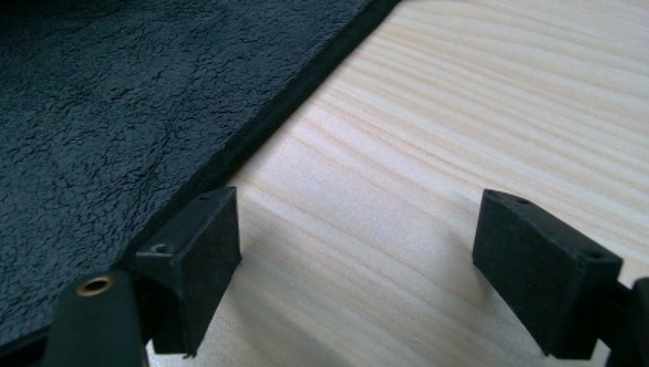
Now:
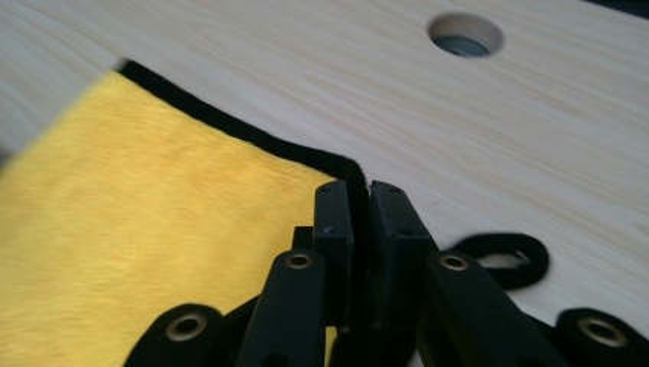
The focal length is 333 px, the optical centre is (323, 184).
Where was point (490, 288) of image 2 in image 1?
on the gripper
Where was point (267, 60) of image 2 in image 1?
out of view
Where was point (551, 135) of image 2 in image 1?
out of view
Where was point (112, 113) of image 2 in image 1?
out of view
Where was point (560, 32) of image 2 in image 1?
out of view
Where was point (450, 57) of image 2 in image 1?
out of view
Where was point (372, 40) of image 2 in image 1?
out of view
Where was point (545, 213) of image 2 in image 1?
out of view
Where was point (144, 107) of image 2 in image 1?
out of view
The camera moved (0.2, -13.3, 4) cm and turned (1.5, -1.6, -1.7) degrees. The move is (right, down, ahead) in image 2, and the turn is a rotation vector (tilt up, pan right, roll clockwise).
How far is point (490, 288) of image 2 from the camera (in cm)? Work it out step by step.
Same point in image 1: it moves with the camera, so can't triangulate
Depth ≈ 6.3 cm
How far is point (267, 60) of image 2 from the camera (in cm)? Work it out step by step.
Same point in image 1: out of view, so can't triangulate
Depth ≈ 20.5 cm
